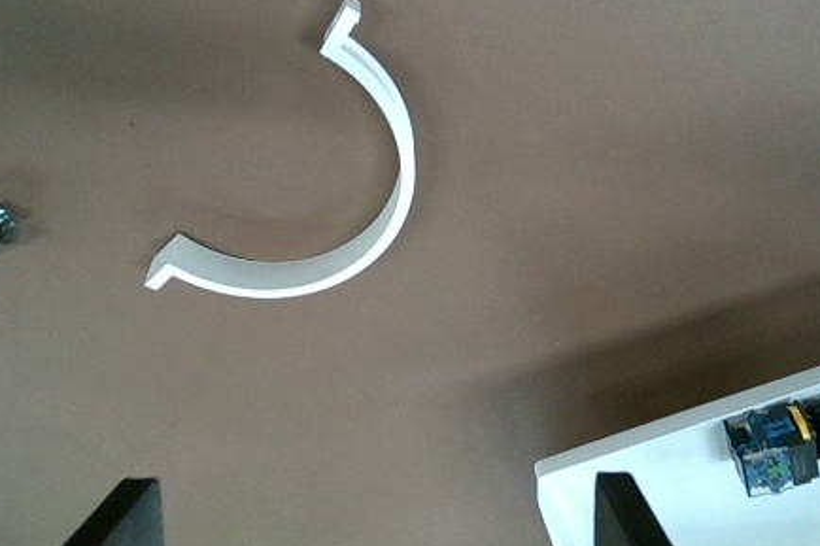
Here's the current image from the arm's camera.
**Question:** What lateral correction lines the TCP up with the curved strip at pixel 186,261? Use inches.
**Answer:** 4.9in to the left.

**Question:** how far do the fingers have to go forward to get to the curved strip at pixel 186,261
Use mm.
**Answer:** 242mm.

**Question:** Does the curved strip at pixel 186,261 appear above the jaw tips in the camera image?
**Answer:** Yes.

